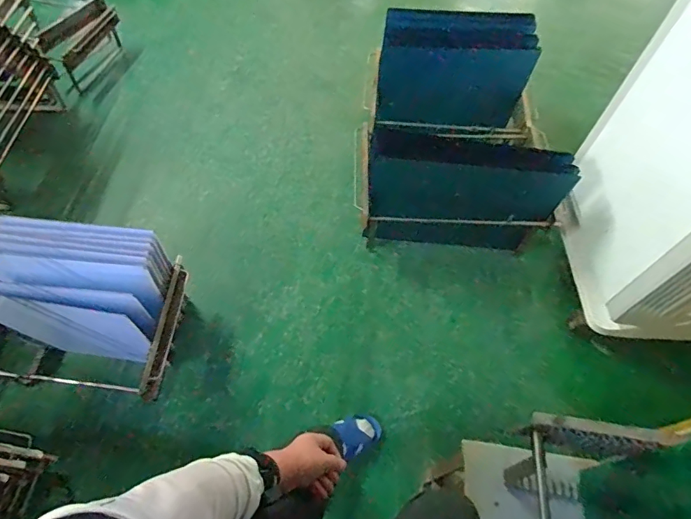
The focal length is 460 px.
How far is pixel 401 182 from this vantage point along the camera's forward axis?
1.731 m

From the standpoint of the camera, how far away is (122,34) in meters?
2.335

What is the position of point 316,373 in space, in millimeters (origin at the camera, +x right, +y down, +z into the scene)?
(-100, 369, 1493)

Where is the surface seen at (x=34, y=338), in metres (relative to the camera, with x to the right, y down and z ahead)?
(-0.958, 0.242, 1.303)

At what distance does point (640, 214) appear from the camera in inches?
55.52

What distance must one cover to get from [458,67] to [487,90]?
15.2 centimetres

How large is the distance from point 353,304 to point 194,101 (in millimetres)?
1333

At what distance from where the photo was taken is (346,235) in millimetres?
1758

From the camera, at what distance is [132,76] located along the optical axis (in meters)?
2.220

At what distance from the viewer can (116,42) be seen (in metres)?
2.303

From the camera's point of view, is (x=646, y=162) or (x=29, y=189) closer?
(x=646, y=162)

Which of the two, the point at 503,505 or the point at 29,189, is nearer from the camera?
the point at 503,505

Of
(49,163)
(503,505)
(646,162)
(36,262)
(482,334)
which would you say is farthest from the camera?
(49,163)

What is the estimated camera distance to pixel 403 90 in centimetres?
204.5

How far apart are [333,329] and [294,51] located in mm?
1735

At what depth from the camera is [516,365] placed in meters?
1.623

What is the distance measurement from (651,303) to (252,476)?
51.76 inches

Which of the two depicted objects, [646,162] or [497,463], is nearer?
[497,463]

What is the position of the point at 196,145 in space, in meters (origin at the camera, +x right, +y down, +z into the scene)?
(-0.683, -0.516, 2.013)

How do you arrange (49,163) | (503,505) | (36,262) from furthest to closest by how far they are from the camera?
(49,163) > (36,262) > (503,505)

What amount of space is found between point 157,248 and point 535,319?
126.4 cm

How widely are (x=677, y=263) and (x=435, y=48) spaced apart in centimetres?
121.8

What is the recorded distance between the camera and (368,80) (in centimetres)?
186.4
